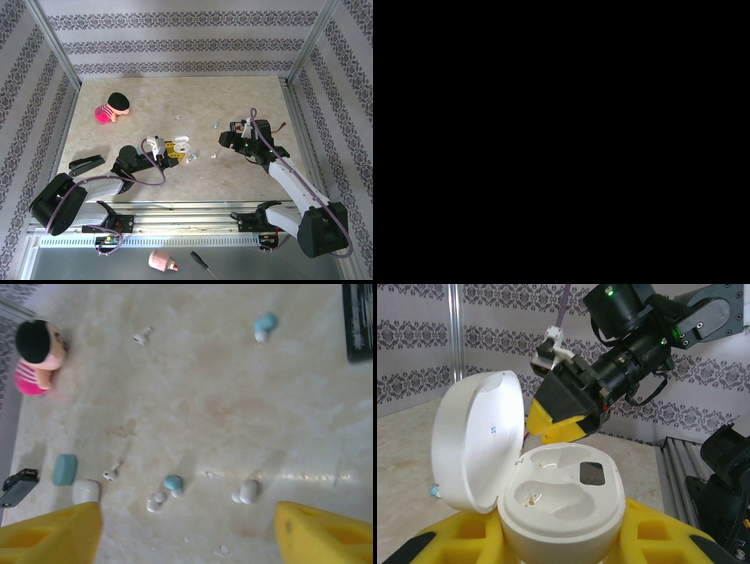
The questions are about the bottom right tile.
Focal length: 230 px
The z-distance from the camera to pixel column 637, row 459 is 55.1cm.
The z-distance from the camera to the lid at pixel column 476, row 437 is 7.8cm.
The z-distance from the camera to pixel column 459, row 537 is 6.5cm.
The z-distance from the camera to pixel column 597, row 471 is 7.9cm.
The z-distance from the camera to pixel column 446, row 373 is 78.7cm.
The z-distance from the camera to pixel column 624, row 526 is 6.4cm.
